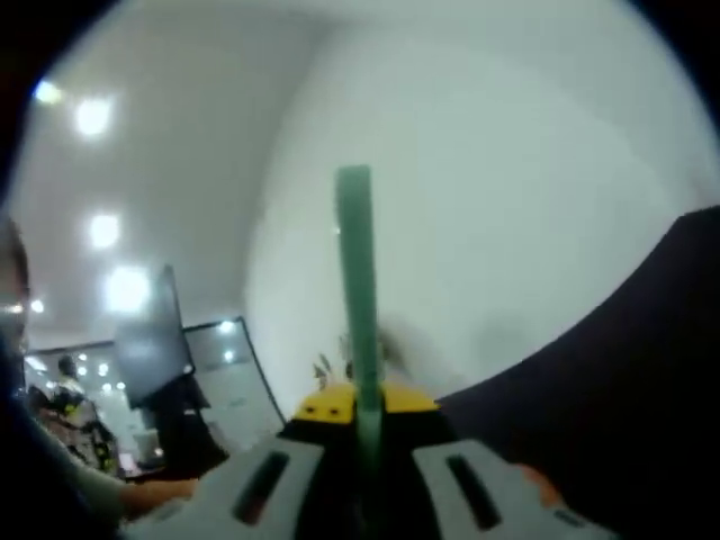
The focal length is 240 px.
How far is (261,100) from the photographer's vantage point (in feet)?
3.50

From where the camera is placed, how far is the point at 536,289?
42.2 centimetres

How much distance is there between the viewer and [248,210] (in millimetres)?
1665

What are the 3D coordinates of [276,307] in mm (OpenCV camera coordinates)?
(-664, 257, 1575)

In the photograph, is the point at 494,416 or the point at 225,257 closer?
the point at 494,416

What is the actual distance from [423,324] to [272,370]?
182.8cm

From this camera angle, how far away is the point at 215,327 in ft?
7.64

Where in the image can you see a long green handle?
[357, 293]

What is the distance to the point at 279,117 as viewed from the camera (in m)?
1.23

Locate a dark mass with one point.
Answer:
[630, 383]

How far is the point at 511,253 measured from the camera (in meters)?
0.46

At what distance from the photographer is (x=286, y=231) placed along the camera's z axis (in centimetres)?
128.9

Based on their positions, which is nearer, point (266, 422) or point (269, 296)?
point (269, 296)

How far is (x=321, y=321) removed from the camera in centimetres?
110.6

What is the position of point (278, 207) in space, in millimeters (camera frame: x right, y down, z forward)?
(-567, -397, 1354)

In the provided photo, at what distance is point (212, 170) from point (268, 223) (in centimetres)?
57.5

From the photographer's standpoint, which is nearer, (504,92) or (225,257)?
(504,92)

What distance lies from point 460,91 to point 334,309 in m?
0.93

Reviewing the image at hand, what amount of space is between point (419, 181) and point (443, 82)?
12.51 inches
